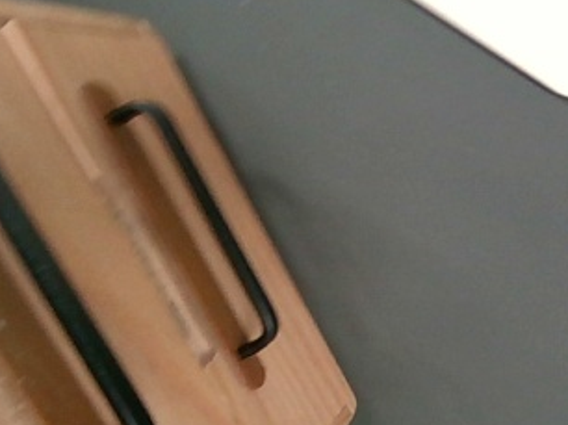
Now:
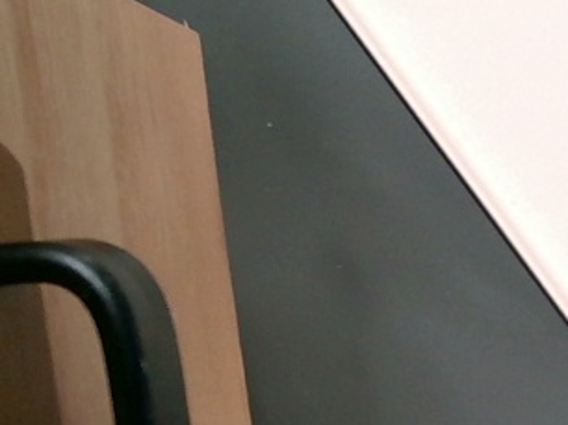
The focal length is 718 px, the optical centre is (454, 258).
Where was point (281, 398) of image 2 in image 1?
[321, 193]
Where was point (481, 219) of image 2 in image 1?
[408, 8]
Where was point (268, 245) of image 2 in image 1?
[271, 89]
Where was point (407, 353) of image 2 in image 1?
[394, 125]
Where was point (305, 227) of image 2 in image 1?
[291, 65]
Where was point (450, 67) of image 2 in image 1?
out of view
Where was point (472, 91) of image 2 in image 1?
out of view
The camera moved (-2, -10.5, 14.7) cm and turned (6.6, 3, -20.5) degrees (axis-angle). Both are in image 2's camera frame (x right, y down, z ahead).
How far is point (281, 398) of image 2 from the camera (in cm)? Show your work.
Match in image 1: (321, 193)
Lens distortion: small
With the camera's turn undone = (321, 193) rotated by (-6.6, -3, 20.5) degrees = (300, 225)
Disparity in y = 225 - 398 = -173 px
Pixels from centre = 225 - 258 = -33 px
Depth = (focal length · move down - pixels from centre · move ahead) / disparity = (718 · (-10.5) - (-33) · 14.7) / (-173) = (-7539 - (-485.1)) / (-173) = -7053.9 / (-173) = 40.8 cm
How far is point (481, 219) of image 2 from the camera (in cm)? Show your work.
Match in image 1: (408, 8)
Lens distortion: small
With the camera's turn undone = (408, 8) rotated by (-6.6, -3, 20.5) degrees = (446, 89)
Disparity in y = 89 - 219 = -130 px
Pixels from centre = 89 - 258 = -169 px
Depth = (focal length · move down - pixels from centre · move ahead) / disparity = (718 · (-10.5) - (-169) · 14.7) / (-130) = (-7539 - (-2484.3)) / (-130) = -5054.7 / (-130) = 38.9 cm
